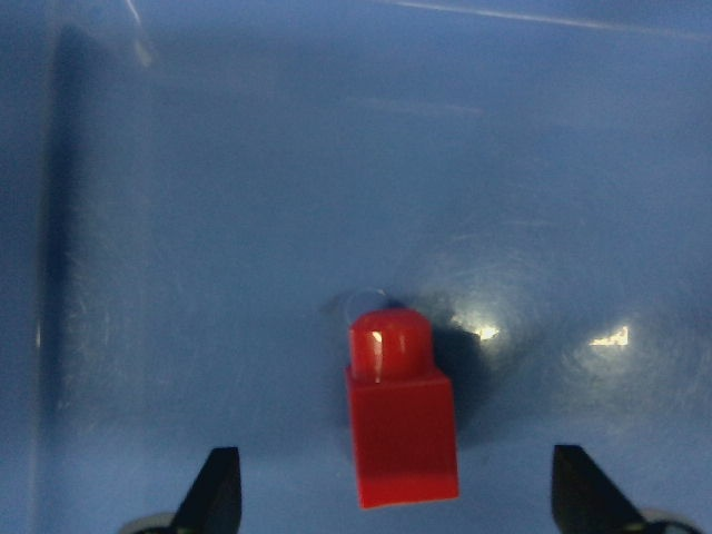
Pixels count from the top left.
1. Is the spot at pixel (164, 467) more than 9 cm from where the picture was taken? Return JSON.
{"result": true}
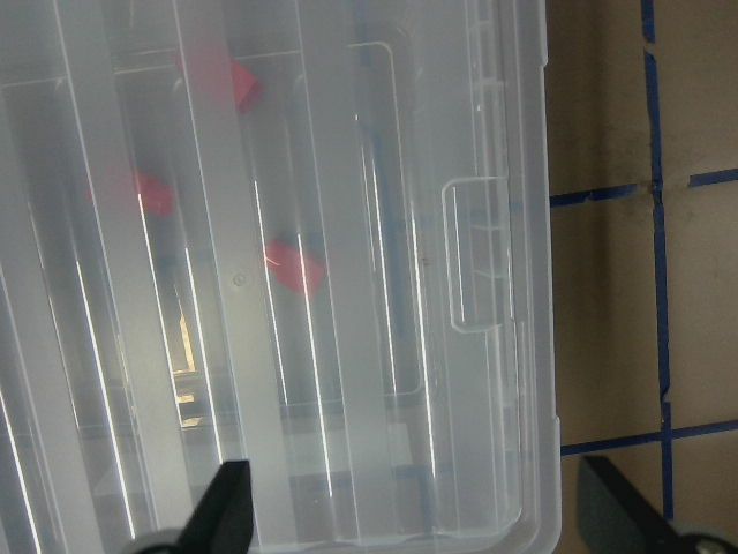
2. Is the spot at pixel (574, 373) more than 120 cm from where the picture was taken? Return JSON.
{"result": false}
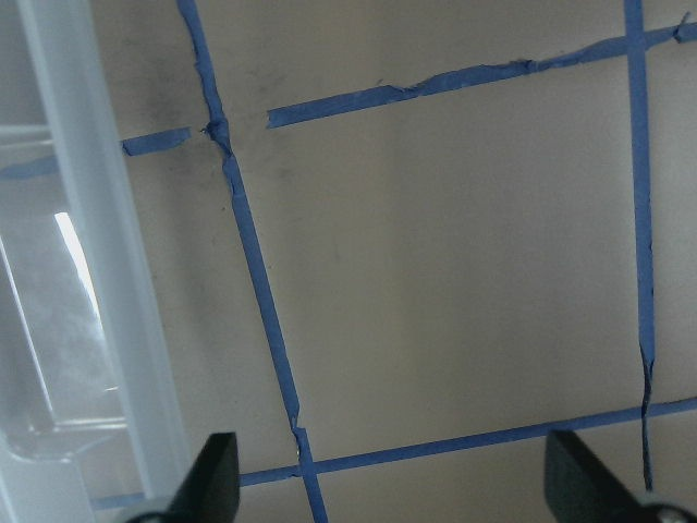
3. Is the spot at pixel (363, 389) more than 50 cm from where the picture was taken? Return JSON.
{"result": false}
